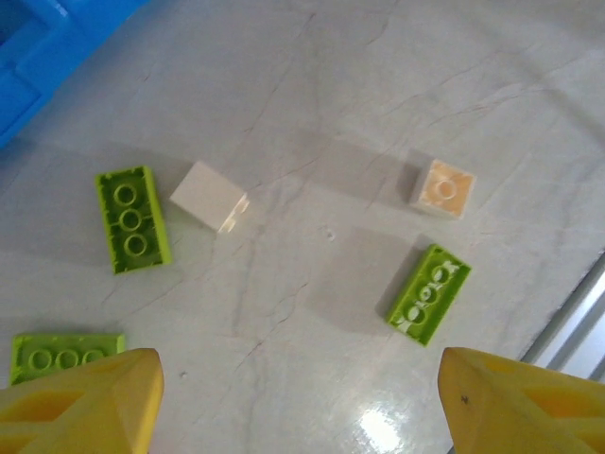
If a tool sits on the right side of the lime green lego at 433,286 in the camera's view and pushes it sideways, will the lime green lego at 433,286 move away from the gripper?
Answer: no
In the picture, if the lime green lego at 433,286 slid a little to the right, would the sideways gap between the lime green lego at 433,286 and the green brick at 41,355 widen?
Answer: yes
If you slide a card upward over the picture from the bottom, which of the lime green lego at 433,286 or the green brick at 41,355 disappears sooner?
Answer: the green brick
